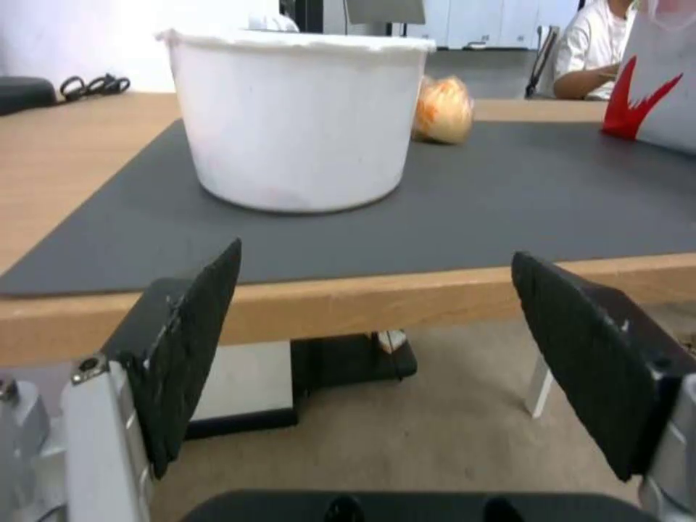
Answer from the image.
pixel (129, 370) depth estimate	8 cm
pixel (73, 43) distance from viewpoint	70 cm
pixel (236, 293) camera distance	21 cm
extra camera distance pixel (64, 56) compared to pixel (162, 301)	61 cm
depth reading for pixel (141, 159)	37 cm
